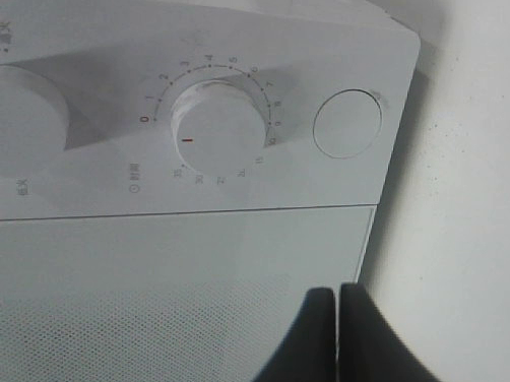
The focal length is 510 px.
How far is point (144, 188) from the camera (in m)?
0.214
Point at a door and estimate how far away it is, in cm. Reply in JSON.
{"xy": [153, 302], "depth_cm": 24.2}
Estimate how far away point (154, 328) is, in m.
0.250
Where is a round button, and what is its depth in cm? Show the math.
Pixel: (345, 124)
Edges: (321, 150), (373, 97)
Apparent size = √((373 - 321)² + (150 - 97)²) = 74 px
Actual size ≈ 3.4 cm
Depth = focal length × actual size / apparent size = 510 × 3.4 / 74 = 23.4 cm
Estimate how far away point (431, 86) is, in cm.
25.2
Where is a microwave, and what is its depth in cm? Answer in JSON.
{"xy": [123, 271], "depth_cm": 22.9}
